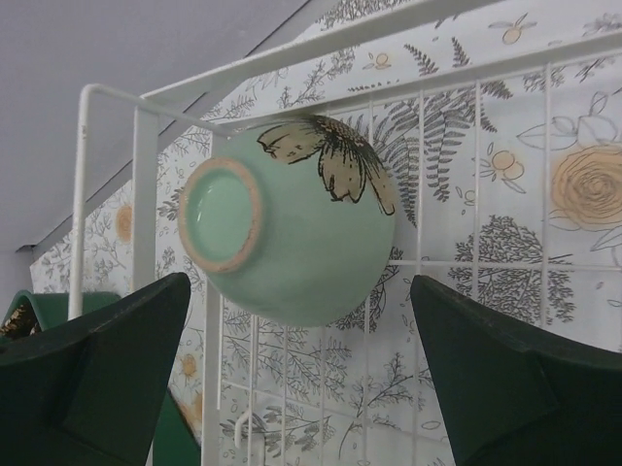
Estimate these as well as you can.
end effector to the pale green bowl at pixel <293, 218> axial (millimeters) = 27
